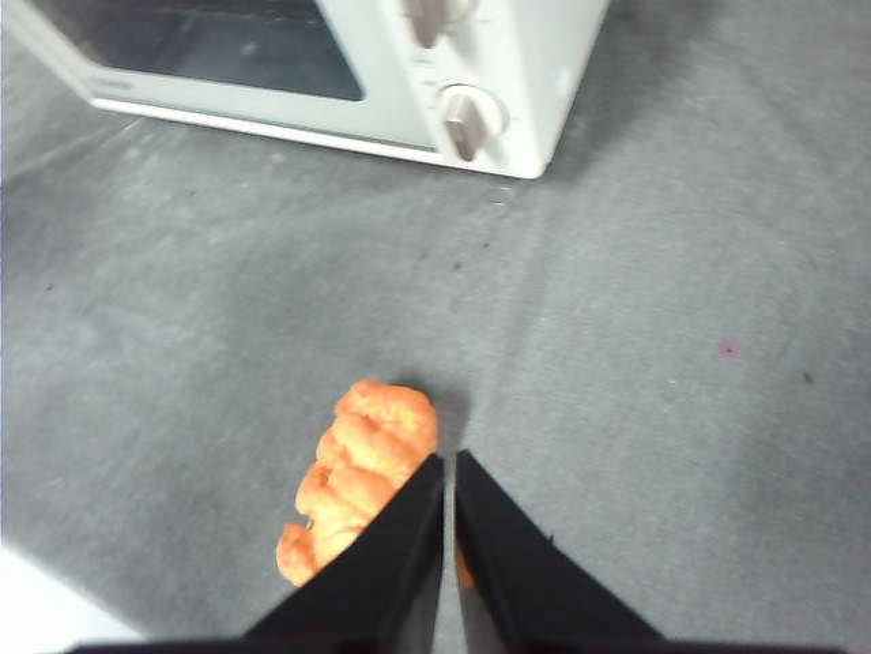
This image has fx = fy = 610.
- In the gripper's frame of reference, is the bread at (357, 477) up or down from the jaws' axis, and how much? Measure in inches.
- 4.1 in down
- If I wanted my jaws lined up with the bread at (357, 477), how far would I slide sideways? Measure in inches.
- 1.7 in to the left
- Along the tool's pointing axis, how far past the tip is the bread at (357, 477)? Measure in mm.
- about 145 mm
